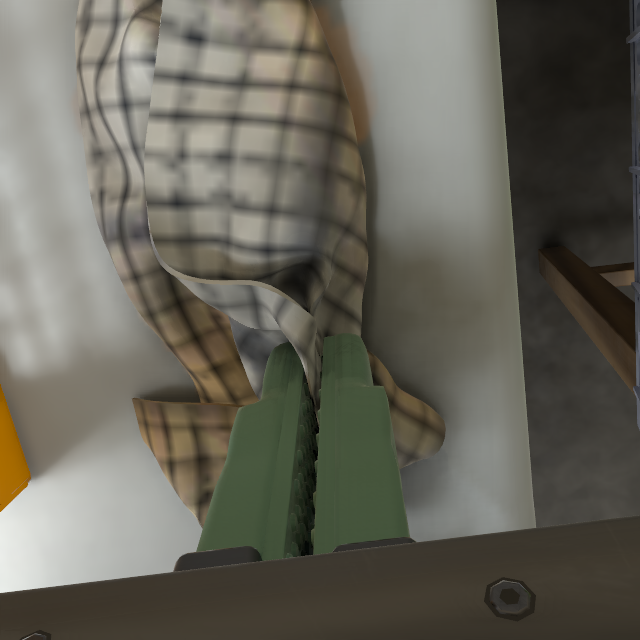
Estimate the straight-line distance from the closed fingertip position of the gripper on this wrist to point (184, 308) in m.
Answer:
0.043

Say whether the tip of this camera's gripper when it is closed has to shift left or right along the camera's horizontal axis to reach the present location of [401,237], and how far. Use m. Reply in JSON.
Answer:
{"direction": "right", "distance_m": 0.020}

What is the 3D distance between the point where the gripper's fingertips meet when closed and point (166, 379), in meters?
0.052

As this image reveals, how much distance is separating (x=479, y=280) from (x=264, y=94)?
7.0cm

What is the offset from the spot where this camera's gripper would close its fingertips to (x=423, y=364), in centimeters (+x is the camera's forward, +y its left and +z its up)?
(0.1, -2.8, 0.1)

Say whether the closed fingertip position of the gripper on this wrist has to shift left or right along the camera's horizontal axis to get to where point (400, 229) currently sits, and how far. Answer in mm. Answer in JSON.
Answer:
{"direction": "right", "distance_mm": 20}

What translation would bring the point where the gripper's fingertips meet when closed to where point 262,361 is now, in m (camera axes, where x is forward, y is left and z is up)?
(0.001, 0.016, 0.002)

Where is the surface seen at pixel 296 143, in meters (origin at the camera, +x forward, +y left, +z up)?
(0.125, 0.005, 0.040)

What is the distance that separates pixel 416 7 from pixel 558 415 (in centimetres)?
89.2

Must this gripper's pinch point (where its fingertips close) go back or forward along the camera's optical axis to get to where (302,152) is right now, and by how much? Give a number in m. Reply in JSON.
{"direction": "back", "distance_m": 0.027}

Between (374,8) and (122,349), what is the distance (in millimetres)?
118

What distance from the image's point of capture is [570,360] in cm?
87.9

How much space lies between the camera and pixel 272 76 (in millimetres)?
126

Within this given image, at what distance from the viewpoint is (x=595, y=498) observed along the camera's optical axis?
93.7 cm

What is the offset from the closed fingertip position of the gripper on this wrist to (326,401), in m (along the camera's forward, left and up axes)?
(-0.034, -0.001, -0.004)

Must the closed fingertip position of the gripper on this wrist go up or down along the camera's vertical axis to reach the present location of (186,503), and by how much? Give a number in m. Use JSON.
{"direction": "down", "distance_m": 0.042}

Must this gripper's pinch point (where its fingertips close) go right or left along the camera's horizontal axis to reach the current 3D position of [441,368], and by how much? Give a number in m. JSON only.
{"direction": "right", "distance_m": 0.033}

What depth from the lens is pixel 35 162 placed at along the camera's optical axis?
15.9cm

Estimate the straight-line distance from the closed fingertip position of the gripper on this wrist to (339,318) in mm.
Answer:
16

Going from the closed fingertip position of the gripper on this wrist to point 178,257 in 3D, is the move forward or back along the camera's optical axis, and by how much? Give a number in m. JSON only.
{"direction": "back", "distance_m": 0.021}
